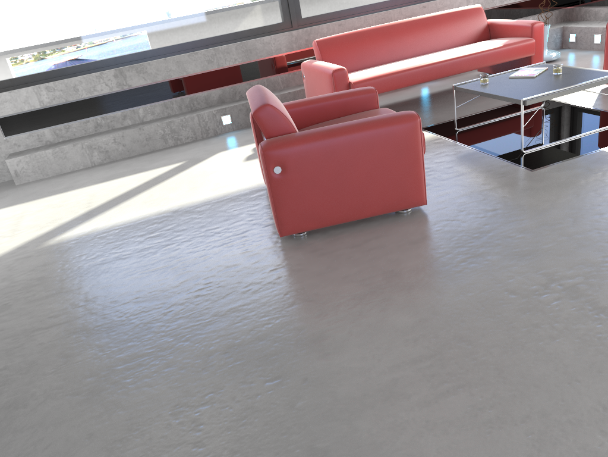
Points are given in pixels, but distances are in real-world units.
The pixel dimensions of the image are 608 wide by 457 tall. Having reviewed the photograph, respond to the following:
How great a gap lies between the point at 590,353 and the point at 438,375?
61cm

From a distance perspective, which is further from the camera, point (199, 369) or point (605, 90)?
point (605, 90)

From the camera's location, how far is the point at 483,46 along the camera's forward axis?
585cm

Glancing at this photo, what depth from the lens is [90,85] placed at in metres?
6.12

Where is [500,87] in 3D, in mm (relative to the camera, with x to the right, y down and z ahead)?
(1688, -1211, 4523)

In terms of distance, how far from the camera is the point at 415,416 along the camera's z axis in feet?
6.52

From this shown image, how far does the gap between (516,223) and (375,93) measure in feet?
5.29

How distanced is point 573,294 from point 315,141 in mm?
1656

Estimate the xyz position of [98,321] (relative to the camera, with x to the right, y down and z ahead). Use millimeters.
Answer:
(-1168, 527, 3002)

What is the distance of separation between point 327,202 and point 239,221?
0.84m

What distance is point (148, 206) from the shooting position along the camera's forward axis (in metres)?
4.59

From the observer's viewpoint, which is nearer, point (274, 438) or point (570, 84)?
point (274, 438)

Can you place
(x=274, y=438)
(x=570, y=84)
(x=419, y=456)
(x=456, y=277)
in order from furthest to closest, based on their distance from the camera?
(x=570, y=84) > (x=456, y=277) > (x=274, y=438) > (x=419, y=456)

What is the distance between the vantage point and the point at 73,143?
603 cm

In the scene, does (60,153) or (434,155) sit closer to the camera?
(434,155)

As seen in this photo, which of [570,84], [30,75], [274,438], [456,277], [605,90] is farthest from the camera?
[30,75]

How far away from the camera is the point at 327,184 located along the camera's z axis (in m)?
3.37

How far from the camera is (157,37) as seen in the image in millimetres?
6311

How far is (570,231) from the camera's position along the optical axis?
301 cm

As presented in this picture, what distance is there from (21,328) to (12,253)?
51.9 inches

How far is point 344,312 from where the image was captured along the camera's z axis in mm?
2668

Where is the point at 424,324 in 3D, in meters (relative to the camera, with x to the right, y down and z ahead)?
(0.56, 0.45, 2.48)

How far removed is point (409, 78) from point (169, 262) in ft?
11.0
